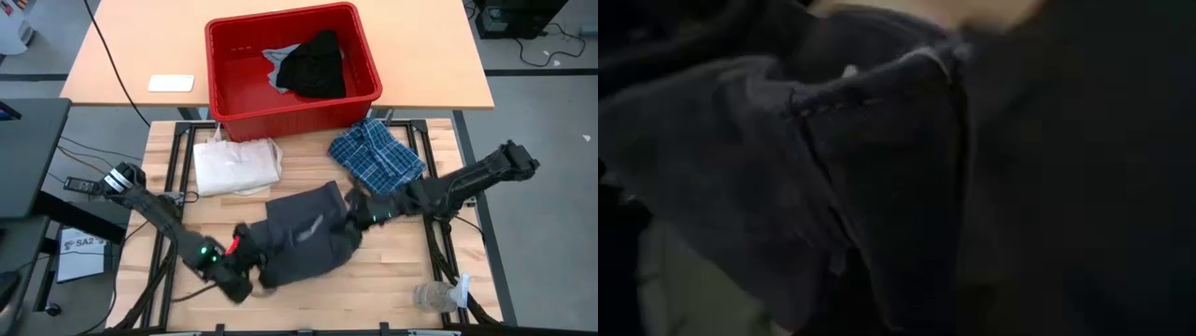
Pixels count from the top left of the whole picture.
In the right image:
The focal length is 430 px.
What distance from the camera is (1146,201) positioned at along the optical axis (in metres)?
0.27

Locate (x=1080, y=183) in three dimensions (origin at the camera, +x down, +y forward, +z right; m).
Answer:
(0.010, 0.291, 0.117)

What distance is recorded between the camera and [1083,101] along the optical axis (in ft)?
1.01

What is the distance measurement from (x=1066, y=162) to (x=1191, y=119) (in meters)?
0.07

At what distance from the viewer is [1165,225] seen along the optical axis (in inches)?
10.12

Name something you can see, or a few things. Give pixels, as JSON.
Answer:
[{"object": "garment", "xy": [890, 284]}]

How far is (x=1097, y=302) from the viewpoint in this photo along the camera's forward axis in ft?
0.86

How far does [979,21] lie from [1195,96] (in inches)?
7.01

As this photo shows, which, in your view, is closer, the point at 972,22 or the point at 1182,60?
the point at 1182,60

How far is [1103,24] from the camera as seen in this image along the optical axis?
1.045ft

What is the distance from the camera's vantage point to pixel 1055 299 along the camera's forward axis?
0.905 feet

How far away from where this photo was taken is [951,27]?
1.331 ft

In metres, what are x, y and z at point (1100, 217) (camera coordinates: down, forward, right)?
(0.031, 0.278, 0.124)

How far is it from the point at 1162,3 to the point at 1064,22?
59mm

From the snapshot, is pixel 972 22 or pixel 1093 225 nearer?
pixel 1093 225

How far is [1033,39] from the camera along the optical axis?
0.35 m

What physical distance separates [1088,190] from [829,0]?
0.40 meters
